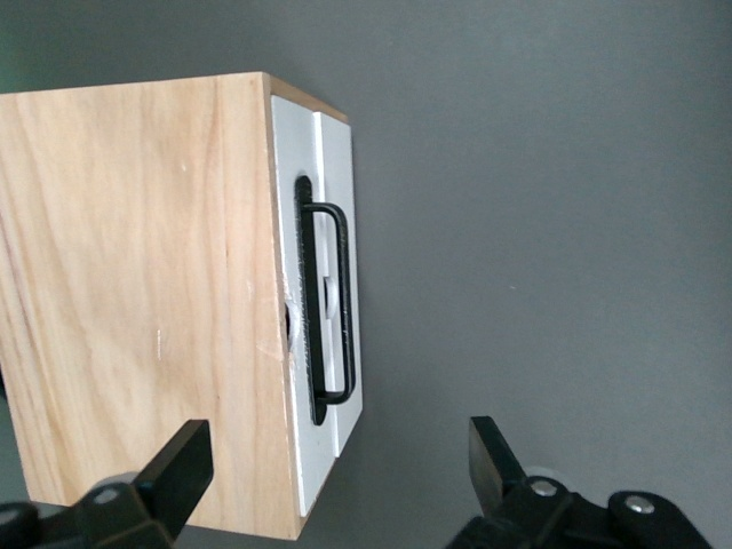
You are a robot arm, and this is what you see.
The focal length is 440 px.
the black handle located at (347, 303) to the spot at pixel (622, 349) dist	30.9 cm
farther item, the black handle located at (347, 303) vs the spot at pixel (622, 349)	The spot at pixel (622, 349)
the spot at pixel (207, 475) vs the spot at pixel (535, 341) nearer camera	The spot at pixel (207, 475)
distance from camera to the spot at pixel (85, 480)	38.5 cm
